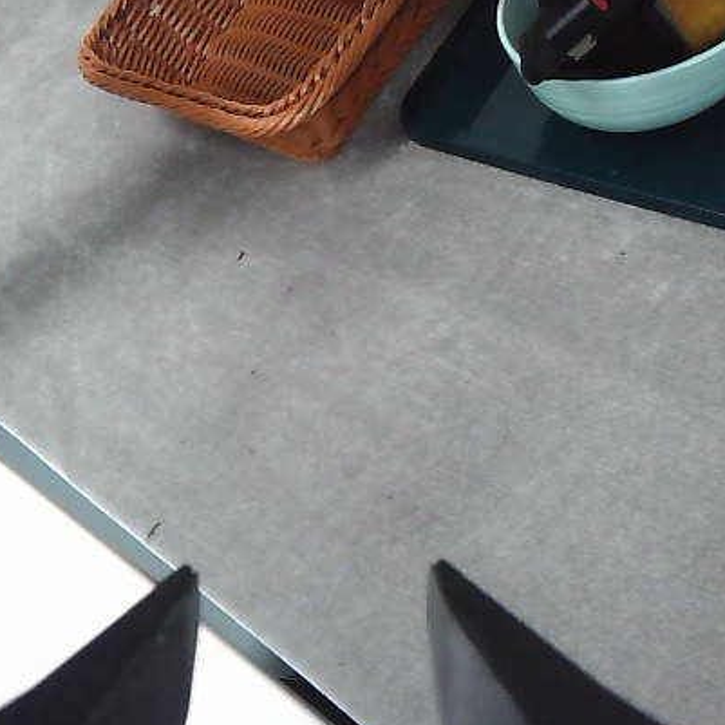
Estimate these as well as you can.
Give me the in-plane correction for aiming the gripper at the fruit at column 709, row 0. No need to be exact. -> About 6 in right and 4 in up.
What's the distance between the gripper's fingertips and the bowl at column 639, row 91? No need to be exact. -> It measures 11 in.
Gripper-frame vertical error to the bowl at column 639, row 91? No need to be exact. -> Go 3 in up.
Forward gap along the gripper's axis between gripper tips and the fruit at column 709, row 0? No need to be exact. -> Around 11 in to go.
